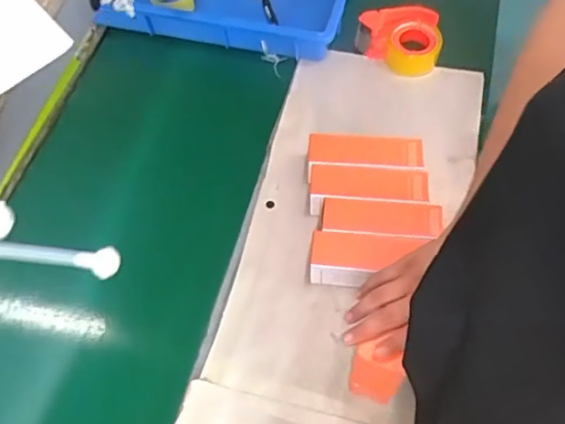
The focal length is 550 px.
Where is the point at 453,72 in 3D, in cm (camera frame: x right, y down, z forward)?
(30.2, -24.6, 96.4)

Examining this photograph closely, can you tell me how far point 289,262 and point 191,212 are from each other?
333 mm

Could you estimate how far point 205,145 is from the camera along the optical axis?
1.04 meters

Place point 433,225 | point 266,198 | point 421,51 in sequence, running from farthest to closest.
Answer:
point 421,51, point 266,198, point 433,225

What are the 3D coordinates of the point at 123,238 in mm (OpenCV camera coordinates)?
(-298, 50, 1022)

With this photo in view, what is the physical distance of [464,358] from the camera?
1.194 feet

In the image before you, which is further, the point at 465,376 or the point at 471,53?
the point at 471,53

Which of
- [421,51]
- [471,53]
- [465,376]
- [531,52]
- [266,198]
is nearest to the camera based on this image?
[465,376]

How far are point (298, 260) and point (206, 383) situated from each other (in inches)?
8.70

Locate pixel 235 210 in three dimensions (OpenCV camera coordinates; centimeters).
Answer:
(-9.6, -0.3, 112.3)

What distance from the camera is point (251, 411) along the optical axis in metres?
0.72

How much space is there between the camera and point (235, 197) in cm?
110.8

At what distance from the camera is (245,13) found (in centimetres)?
101.7

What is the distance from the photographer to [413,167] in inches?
32.35

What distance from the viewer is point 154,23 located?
3.408 feet

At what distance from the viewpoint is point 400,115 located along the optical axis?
96.9 cm

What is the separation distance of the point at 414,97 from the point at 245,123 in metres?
0.32

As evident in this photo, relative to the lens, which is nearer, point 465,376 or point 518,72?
point 465,376

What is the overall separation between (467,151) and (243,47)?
46.2 cm

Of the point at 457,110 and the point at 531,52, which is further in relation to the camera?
the point at 457,110

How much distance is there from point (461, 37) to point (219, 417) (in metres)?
0.89

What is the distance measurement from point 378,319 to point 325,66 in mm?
543

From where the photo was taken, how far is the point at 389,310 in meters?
0.59
